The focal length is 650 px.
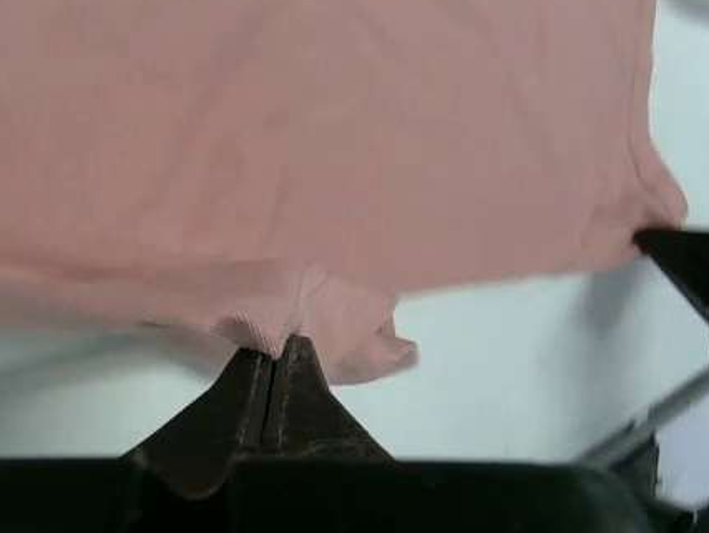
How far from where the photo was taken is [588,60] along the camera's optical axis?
1.530 ft

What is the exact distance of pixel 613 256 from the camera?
1.677 ft

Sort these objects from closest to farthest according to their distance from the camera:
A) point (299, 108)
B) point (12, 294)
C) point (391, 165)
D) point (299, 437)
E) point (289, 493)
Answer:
point (289, 493)
point (299, 437)
point (12, 294)
point (299, 108)
point (391, 165)

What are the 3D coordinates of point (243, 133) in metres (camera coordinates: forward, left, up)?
(0.269, 0.046, 0.055)

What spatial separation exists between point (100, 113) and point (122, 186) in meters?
0.027

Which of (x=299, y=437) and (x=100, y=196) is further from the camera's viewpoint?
(x=100, y=196)

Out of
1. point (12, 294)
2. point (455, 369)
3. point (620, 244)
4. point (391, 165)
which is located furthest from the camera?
point (620, 244)

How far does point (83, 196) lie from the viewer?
0.225 meters

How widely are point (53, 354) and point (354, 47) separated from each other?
192mm

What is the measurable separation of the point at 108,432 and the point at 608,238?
393mm

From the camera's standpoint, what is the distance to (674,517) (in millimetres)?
529

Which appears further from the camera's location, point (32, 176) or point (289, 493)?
point (32, 176)

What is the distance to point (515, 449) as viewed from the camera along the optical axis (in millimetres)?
472

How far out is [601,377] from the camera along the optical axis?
0.557 meters

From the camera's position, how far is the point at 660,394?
2.153ft

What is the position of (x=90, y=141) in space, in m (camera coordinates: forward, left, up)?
(0.224, 0.093, 0.044)

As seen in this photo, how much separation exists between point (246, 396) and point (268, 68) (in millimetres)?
204

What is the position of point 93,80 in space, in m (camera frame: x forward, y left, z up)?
(0.224, 0.092, 0.066)

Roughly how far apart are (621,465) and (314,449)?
58.5cm

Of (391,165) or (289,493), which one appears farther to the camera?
(391,165)

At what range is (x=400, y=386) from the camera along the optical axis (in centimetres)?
37.1

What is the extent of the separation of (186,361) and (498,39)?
262 millimetres

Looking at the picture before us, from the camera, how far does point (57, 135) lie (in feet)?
0.709
